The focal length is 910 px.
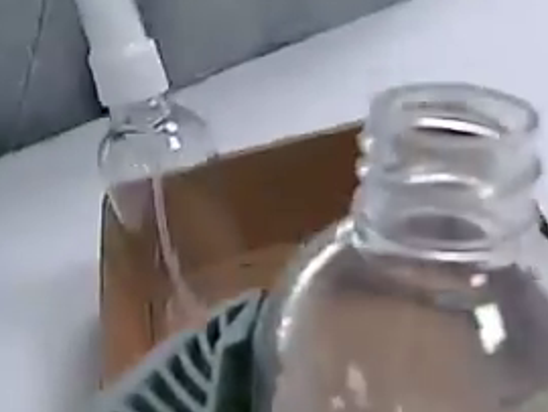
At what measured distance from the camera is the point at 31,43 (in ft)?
1.69

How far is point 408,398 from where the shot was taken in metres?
0.11

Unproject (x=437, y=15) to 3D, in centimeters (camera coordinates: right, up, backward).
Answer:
(9.7, 11.4, -53.4)

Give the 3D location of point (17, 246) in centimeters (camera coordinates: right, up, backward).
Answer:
(-12.2, -1.9, -46.0)

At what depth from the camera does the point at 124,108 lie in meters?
0.33

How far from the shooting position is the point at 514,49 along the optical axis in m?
0.49

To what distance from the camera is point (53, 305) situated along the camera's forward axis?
42.3 centimetres

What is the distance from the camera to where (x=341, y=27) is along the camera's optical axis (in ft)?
1.80

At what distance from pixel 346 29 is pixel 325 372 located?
0.45 m

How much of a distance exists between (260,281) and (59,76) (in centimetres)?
21.8

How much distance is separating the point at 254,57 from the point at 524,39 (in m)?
0.16

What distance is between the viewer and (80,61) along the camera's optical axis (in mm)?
531

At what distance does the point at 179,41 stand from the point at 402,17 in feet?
0.44

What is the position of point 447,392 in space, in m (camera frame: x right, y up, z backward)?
(0.020, -0.021, -0.106)

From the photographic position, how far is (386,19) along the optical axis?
21.46 inches

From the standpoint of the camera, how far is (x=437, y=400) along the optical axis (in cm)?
10.6

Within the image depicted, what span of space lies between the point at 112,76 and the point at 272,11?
0.23 meters
